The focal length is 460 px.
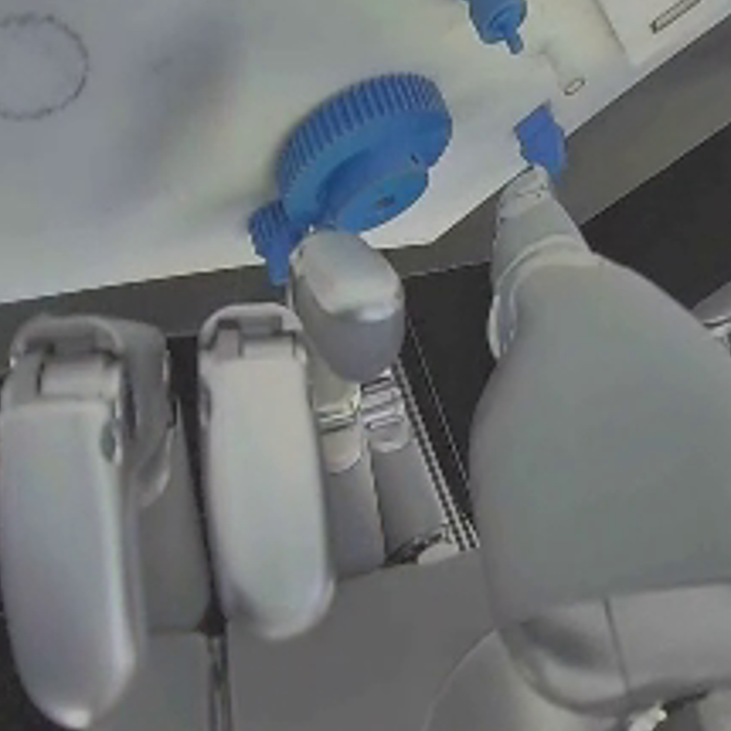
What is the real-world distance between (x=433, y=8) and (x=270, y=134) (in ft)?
0.187

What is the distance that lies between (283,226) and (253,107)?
5.1 cm

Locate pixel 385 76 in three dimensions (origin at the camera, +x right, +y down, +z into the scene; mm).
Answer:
(4, -70, 128)

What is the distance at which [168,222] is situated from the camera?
150mm

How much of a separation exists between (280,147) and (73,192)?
65 millimetres

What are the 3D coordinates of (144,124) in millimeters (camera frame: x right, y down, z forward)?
(-57, -46, 103)

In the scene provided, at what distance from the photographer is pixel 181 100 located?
0.335 ft

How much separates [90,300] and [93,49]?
115mm

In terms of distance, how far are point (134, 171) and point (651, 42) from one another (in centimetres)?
19.9

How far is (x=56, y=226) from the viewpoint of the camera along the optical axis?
12.0cm

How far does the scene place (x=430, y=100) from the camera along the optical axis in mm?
135

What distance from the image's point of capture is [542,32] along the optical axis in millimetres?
133

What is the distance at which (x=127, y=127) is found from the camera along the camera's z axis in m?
0.100

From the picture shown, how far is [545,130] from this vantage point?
188 mm

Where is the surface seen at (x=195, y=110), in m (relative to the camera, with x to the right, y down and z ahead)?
(-0.045, -0.050, 0.107)

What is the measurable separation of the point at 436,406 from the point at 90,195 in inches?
34.67

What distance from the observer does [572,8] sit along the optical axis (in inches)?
4.89

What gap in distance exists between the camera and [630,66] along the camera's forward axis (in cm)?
18.2
